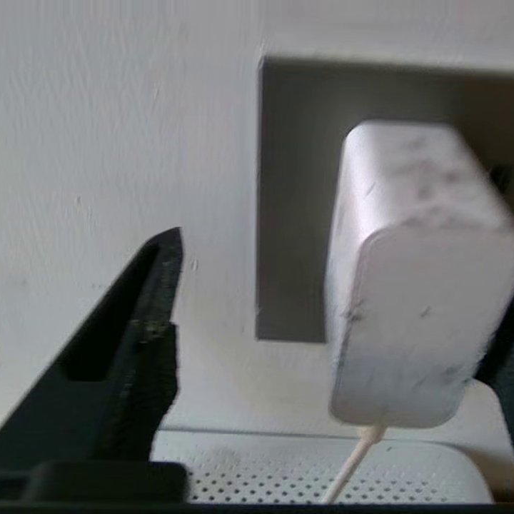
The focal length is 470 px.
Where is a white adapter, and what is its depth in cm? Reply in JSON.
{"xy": [429, 255], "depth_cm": 7.8}
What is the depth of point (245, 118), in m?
0.123
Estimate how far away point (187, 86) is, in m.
0.120
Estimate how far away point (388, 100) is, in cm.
10.8
